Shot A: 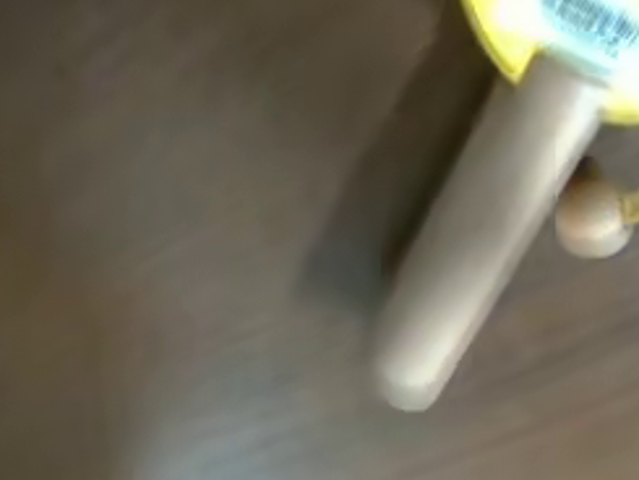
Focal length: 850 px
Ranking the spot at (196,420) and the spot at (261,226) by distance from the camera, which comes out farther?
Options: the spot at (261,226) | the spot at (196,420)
the spot at (196,420)

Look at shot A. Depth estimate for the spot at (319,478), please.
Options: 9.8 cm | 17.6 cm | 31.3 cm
17.6 cm

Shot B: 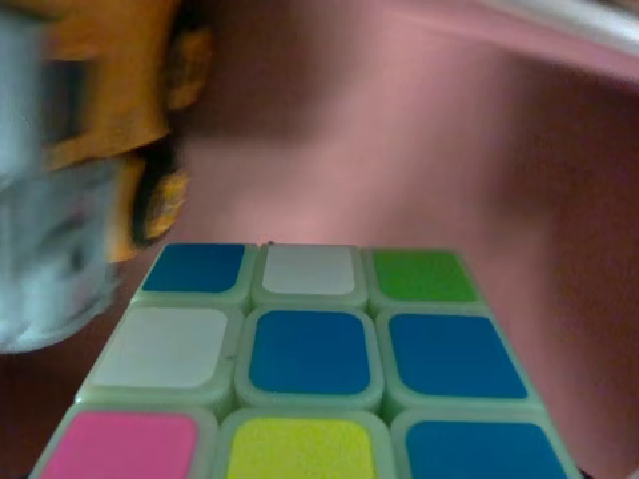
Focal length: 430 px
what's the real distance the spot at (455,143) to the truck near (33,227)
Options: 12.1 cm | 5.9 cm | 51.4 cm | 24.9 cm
12.1 cm

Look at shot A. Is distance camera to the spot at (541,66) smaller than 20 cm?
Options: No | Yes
Yes

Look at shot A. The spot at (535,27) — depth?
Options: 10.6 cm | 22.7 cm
10.6 cm

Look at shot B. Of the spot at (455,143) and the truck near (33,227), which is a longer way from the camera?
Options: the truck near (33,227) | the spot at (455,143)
the spot at (455,143)

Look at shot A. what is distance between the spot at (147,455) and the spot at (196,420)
1.5 cm

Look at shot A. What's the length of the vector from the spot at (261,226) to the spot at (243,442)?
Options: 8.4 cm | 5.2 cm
5.2 cm

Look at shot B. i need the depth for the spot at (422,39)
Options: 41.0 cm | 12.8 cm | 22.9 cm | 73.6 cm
12.8 cm

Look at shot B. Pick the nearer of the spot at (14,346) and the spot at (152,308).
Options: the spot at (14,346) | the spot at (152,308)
the spot at (152,308)

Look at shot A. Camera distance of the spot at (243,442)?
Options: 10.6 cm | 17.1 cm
17.1 cm

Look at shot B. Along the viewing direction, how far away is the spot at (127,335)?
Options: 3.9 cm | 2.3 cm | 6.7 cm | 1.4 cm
6.7 cm

